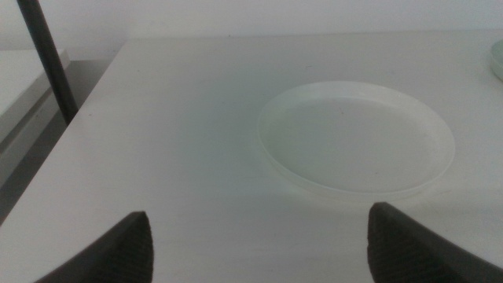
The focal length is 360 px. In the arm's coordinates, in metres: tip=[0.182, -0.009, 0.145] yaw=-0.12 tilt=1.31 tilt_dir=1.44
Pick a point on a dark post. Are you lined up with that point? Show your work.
Dark post: at (48, 55)
Spot straight below the gripper: below the image
Offset right in the image ≈ -0.216 m
Offset up in the image ≈ 0.287 m
Image right, in the arm's axes = (cos(yaw), sin(yaw)) = (cos(-0.12), sin(-0.12)) = (0.993, -0.120)
Image up, in the arm's axes = (-sin(yaw), cos(yaw)) = (0.120, 0.993)
Move = offset right × image right + offset up × image up = -0.216 × (0.993, -0.120) + 0.287 × (0.120, 0.993) = (-0.180, 0.311) m
Target = tip + move = (0.182, -0.009) + (-0.180, 0.311) = (0.002, 0.302) m
Distance to move = √((-0.180)² + 0.311²) = 0.359 m
Lined up (within 0.02 m)? 0.359 ≥ 0.02, so no
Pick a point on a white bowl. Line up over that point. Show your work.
White bowl: at (357, 142)
Spot straight below the gripper: below the image
Offset right in the image ≈ 0.110 m
Offset up in the image ≈ 0.216 m
Image right, in the arm's axes = (cos(yaw), sin(yaw)) = (cos(-0.12), sin(-0.12)) = (0.993, -0.120)
Image up, in the arm's axes = (-sin(yaw), cos(yaw)) = (0.120, 0.993)
Move = offset right × image right + offset up × image up = 0.110 × (0.993, -0.120) + 0.216 × (0.120, 0.993) = (0.135, 0.201) m
Target = tip + move = (0.182, -0.009) + (0.135, 0.201) = (0.317, 0.192) m
Distance to move = √(0.135² + 0.201²) = 0.242 m
Lined up before moving (within 0.02 m)? 0.242 ≥ 0.02, so no
